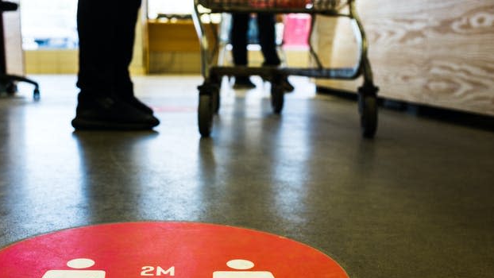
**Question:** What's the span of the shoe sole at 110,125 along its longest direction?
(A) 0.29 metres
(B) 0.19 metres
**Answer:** (A) 0.29 metres

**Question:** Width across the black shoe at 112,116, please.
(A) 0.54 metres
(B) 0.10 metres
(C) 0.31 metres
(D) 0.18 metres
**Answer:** (B) 0.10 metres

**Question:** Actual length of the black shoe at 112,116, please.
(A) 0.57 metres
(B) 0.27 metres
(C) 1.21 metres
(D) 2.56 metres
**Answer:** (B) 0.27 metres

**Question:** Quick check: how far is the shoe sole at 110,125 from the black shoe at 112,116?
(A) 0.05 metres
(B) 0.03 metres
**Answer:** (B) 0.03 metres

